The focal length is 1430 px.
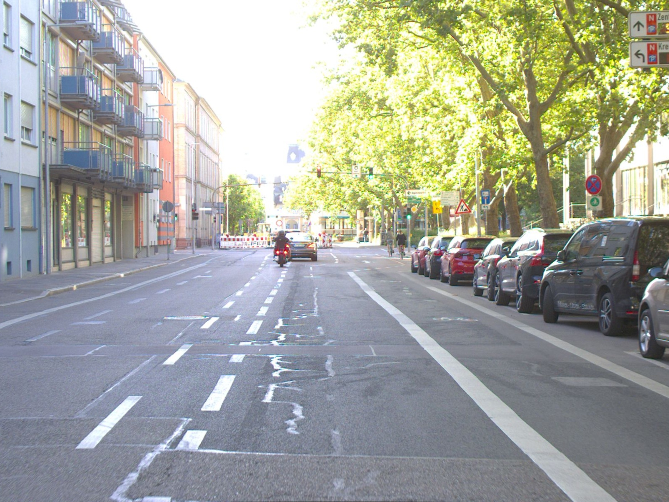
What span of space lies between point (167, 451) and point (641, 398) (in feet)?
16.9

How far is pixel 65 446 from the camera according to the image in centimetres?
979

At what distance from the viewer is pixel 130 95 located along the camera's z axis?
62817mm

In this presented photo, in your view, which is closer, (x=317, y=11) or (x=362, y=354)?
(x=362, y=354)

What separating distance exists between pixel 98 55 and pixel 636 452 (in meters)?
46.3

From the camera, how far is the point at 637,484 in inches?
337

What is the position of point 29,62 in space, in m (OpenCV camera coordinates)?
(-9.71, -5.96, 45.53)

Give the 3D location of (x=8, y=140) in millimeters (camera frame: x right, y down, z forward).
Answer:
(-9728, -3286, 42773)

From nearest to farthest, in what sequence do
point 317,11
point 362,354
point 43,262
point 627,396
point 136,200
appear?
point 627,396, point 362,354, point 43,262, point 317,11, point 136,200

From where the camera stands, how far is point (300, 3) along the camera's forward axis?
54.4 m

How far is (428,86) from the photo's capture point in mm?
71316

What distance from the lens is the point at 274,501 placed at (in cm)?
797

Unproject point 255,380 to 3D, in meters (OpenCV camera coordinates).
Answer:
(-0.77, 1.26, 13.99)

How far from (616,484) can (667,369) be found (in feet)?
25.4

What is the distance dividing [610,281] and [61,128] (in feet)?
102

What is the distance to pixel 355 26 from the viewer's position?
5206 centimetres

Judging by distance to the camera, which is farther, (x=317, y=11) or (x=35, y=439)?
(x=317, y=11)

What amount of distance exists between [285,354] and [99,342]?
9.91 ft

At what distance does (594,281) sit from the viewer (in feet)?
72.5

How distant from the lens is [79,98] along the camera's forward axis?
2134 inches

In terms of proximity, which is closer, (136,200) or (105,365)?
(105,365)

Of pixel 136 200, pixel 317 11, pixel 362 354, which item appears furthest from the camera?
pixel 136 200

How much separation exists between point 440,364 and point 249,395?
11.1 feet
